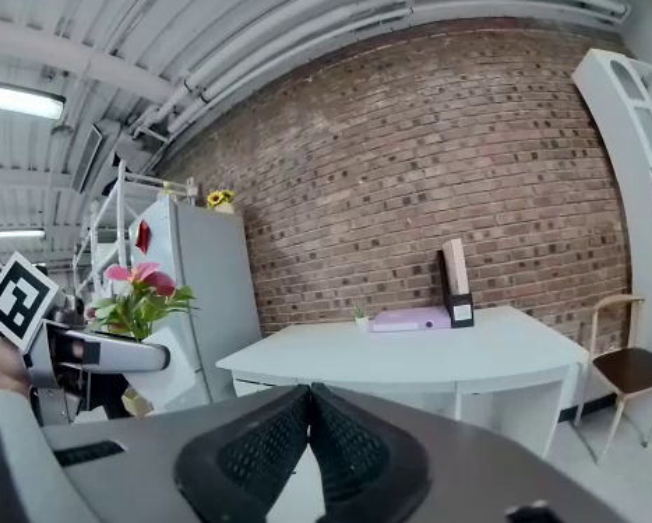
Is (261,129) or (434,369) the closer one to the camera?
(434,369)

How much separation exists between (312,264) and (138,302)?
1.072 meters

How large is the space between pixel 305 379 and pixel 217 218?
1.008m

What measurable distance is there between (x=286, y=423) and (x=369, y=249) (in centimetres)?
107.5

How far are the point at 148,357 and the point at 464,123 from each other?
55.94 inches

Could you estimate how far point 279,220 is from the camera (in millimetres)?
1326

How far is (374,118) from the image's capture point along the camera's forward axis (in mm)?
1087

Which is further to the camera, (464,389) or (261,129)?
(261,129)

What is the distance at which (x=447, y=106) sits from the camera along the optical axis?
0.935m

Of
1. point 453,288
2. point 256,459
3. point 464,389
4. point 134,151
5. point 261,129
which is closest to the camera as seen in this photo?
point 256,459

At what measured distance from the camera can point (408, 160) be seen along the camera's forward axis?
103.0 centimetres

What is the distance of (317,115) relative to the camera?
1.221 meters

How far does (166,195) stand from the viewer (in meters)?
0.850

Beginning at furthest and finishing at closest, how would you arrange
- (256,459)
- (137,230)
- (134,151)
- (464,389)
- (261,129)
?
1. (134,151)
2. (261,129)
3. (137,230)
4. (464,389)
5. (256,459)

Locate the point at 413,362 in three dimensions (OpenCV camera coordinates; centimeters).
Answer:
(25.0, 27.9, 53.0)

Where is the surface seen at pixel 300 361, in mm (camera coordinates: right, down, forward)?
(-87, 351, 687)

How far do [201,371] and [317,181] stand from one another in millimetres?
1203

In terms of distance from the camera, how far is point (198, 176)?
5.448 ft

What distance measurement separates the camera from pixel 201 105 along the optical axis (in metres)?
1.352

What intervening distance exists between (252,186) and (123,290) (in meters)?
1.403

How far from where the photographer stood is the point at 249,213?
1421 mm

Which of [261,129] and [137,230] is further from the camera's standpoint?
[261,129]

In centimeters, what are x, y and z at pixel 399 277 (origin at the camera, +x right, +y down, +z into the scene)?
(38.0, 7.9, 105.5)
